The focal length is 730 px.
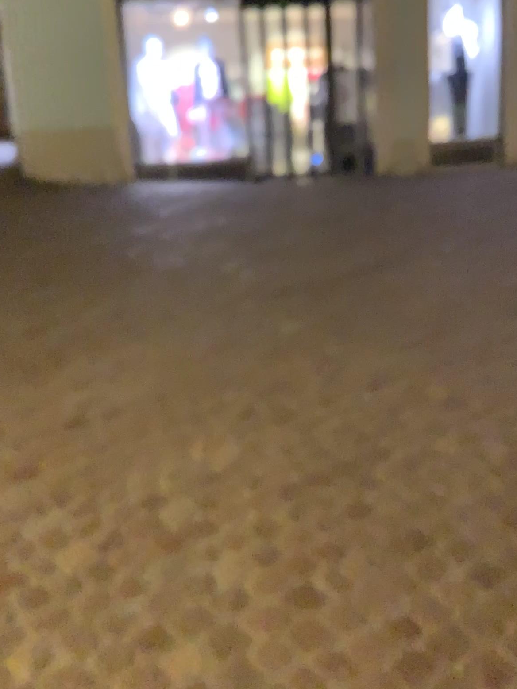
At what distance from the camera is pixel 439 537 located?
212 cm

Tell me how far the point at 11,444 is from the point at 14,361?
0.78 meters

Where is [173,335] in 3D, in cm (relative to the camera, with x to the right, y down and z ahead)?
(-42, -5, 359)

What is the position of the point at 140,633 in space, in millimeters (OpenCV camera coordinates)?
(-284, 696, 1799)

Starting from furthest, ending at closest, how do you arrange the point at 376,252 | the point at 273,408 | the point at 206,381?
the point at 376,252 > the point at 206,381 > the point at 273,408

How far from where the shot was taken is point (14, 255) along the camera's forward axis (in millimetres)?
4971

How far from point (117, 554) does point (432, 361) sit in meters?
1.74

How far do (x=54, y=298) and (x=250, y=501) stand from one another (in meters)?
2.27

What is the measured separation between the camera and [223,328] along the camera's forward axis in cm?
365

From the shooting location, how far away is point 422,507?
2.25 metres

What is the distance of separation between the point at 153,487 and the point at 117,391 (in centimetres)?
74

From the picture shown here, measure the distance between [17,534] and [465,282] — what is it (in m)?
2.98

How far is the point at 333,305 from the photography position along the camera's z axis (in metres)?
3.93

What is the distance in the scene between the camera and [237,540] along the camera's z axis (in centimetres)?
212

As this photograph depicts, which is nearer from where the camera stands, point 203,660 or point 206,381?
point 203,660

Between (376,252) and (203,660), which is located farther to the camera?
(376,252)

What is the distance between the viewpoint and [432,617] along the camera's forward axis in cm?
184

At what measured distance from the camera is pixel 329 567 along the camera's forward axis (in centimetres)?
201

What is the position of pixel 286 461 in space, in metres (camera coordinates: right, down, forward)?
(0.10, 0.40, 2.52)

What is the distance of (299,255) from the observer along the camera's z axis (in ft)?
15.8

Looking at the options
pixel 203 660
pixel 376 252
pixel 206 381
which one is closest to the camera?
pixel 203 660

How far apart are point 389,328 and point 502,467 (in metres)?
1.27
